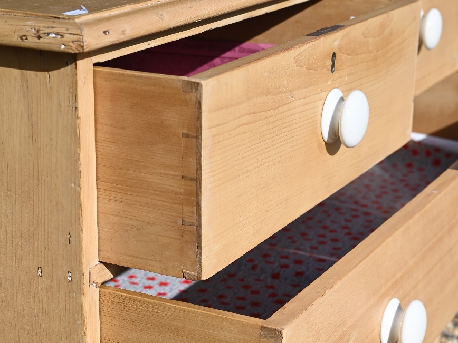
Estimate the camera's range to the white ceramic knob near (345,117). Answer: ~46.2 inches.
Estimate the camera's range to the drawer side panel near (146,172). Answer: ~40.5 inches.
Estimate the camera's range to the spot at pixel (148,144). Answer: ~40.2 inches.
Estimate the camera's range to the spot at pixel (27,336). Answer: ~43.8 inches.
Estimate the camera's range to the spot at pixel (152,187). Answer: ~40.6 inches.
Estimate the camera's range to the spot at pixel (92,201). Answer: ~41.4 inches.
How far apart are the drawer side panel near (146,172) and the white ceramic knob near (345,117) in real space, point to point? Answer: ~9.3 inches.
